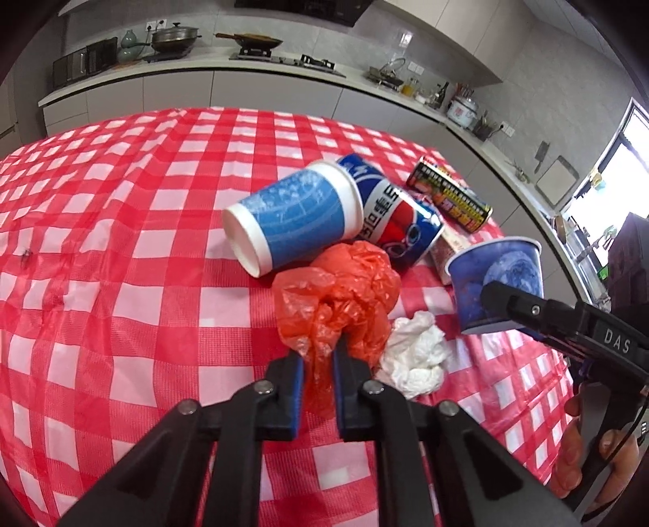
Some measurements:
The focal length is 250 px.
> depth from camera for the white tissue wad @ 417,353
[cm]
12.8
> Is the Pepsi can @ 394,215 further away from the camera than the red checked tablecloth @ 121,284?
Yes
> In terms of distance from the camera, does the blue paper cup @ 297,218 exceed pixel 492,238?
No
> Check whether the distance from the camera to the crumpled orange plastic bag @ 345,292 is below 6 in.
Yes
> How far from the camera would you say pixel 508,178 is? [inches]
41.8
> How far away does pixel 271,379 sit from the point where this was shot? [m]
0.087
